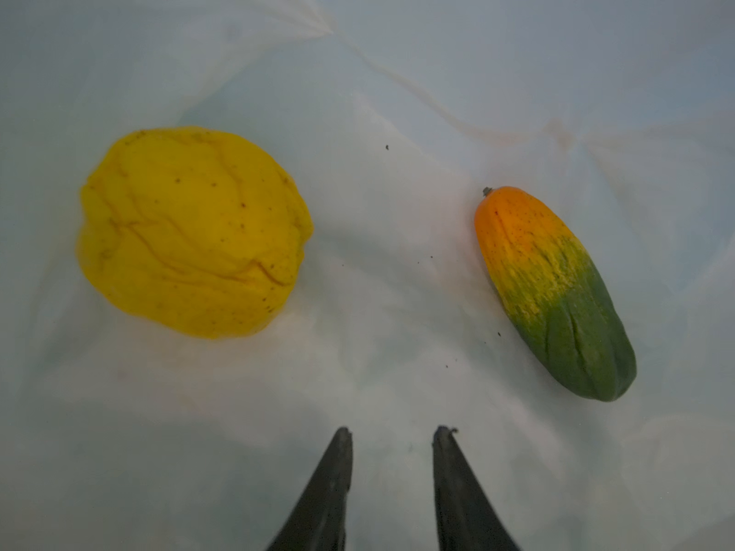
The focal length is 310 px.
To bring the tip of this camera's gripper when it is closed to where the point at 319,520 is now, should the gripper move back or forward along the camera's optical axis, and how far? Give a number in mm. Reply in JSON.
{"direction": "back", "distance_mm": 35}

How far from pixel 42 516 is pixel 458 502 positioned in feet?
0.45

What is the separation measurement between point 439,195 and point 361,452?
0.15 meters

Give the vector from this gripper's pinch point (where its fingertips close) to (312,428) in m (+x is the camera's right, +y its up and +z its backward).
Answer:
(-0.030, -0.016, -0.045)

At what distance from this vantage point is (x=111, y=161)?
98mm

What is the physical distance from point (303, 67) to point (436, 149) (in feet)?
0.35

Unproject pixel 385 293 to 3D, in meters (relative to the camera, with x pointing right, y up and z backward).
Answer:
(0.011, -0.009, -0.173)

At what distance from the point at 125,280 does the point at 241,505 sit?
0.294 feet

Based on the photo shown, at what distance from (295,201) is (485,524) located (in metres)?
0.10

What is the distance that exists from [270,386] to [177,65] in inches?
7.24

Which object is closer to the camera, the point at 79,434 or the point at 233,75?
the point at 79,434

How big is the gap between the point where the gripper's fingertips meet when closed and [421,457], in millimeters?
66

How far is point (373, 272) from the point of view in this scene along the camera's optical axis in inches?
6.90

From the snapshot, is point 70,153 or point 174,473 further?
point 70,153

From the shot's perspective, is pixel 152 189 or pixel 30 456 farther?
pixel 30 456

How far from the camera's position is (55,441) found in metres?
0.12

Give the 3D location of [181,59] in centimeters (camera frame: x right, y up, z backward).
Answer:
(-11.1, 12.2, -19.1)

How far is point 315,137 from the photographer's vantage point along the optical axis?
197 mm

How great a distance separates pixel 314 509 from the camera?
2.50 inches

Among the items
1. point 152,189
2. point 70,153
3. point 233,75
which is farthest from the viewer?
point 233,75

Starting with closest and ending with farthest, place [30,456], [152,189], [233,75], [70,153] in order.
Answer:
[152,189]
[30,456]
[70,153]
[233,75]

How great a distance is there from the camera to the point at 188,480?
0.12 metres

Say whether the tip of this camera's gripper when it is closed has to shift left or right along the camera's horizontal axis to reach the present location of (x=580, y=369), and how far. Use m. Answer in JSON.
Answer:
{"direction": "right", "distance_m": 0.105}

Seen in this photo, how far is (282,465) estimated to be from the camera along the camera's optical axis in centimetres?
13.3

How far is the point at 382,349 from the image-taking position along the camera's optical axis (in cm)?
16.2

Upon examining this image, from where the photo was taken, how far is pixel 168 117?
175 mm

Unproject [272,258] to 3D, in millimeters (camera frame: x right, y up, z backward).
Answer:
(-30, 5, -101)
